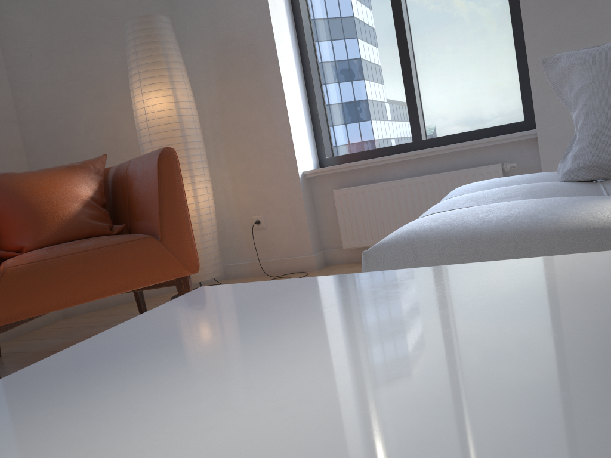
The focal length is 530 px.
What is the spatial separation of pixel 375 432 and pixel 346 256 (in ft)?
9.75

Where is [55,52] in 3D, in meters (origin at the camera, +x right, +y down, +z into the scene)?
(-1.45, -1.02, 3.06)

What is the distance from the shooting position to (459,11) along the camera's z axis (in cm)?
307

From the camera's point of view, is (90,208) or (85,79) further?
(85,79)

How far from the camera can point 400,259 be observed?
1.08 meters

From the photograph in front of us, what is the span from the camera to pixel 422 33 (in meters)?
3.17

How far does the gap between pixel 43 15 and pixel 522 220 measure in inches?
119

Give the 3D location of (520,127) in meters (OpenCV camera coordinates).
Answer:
(1.19, -0.56, 2.93)

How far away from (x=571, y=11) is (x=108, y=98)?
253cm

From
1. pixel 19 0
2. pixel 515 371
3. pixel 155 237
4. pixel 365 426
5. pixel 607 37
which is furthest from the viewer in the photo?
pixel 19 0

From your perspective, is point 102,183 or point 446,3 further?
point 446,3

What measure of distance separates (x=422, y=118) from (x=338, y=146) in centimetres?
58

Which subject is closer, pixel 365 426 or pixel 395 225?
pixel 365 426

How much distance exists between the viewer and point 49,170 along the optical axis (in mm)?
2333

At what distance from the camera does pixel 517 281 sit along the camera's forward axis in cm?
52

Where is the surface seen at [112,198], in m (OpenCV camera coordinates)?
(-0.95, -0.15, 2.61)

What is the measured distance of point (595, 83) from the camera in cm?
151

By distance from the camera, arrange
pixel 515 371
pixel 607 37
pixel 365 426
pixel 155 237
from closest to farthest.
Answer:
1. pixel 365 426
2. pixel 515 371
3. pixel 155 237
4. pixel 607 37

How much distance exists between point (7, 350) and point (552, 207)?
2.52m

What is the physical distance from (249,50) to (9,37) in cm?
135

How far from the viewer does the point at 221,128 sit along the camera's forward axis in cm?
329

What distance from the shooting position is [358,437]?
0.28m

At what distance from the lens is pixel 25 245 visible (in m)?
2.09
